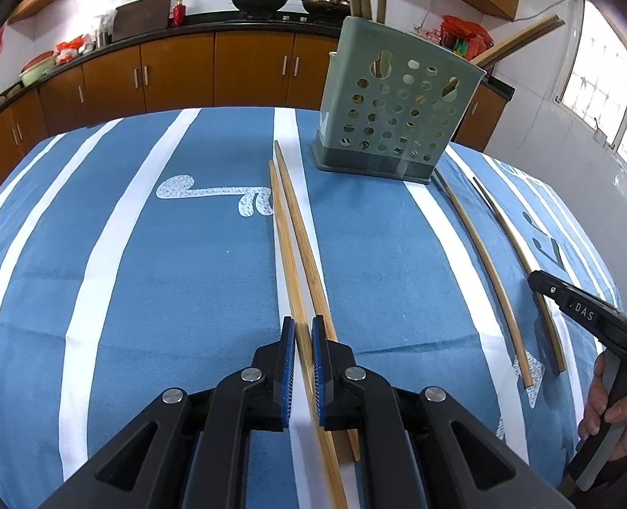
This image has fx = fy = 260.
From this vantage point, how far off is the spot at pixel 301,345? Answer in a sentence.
The spot at pixel 301,345 has a depth from the camera of 4.8 inches.

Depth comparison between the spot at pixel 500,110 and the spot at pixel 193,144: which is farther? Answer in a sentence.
Checking the spot at pixel 500,110 against the spot at pixel 193,144, the farther from the camera turns out to be the spot at pixel 500,110.

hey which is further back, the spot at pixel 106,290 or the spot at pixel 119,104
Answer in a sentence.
Ranking the spot at pixel 106,290 and the spot at pixel 119,104 by depth, the farther comes out as the spot at pixel 119,104.

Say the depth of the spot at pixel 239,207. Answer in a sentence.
From the look of it, the spot at pixel 239,207 is 7.0 inches from the camera.

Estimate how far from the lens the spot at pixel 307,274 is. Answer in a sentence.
Along the camera's viewing axis, the spot at pixel 307,274 is 6.0 inches out.

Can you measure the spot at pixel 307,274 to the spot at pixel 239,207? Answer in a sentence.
distance from the spot at pixel 307,274 to the spot at pixel 239,207 is roughly 2.9 inches

